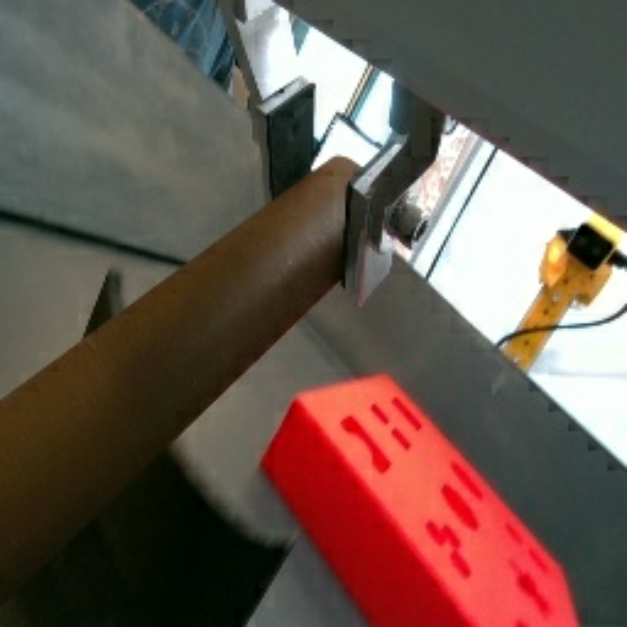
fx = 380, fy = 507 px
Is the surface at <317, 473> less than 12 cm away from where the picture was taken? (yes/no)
no
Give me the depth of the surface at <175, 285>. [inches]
around 4.5 in
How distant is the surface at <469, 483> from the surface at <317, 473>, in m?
around 0.213 m
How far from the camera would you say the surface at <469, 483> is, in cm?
around 39.0 cm
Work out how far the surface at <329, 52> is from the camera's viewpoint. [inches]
around 123.0 in
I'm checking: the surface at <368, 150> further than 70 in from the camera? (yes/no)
yes
